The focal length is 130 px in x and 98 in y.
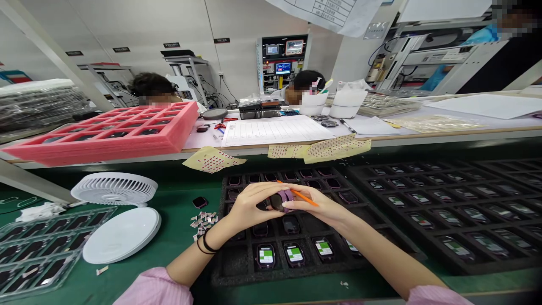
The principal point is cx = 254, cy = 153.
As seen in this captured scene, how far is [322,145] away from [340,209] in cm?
22.1

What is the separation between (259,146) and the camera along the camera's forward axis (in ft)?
1.175

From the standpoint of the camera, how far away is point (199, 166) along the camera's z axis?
42.2 centimetres

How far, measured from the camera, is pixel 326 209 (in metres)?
0.212

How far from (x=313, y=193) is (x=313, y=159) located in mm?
203

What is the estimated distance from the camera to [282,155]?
1.302 ft

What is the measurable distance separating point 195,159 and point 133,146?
14.3 cm

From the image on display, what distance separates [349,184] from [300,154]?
0.792 feet

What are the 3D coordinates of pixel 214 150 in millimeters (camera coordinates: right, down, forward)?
(-109, -10, 371)

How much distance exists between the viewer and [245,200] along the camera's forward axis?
226 mm

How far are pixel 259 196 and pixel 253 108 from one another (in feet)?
1.472

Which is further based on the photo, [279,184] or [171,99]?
[171,99]

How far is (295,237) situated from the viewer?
31.8 centimetres

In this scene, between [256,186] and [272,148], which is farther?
[272,148]

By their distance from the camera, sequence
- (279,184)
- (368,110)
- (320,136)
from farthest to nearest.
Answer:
(368,110), (320,136), (279,184)

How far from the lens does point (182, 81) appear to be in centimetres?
192.5

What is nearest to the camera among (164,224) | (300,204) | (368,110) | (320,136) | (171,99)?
(300,204)

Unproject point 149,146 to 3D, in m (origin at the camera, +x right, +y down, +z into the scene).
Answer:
(-0.236, -0.020, 0.306)

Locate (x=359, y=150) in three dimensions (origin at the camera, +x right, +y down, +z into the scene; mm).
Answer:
(307, -13, 391)

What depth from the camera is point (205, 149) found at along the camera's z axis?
36.0cm

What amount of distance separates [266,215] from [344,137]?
1.035 feet

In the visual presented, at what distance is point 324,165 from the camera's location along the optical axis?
56.5cm

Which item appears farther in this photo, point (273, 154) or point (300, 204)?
point (273, 154)
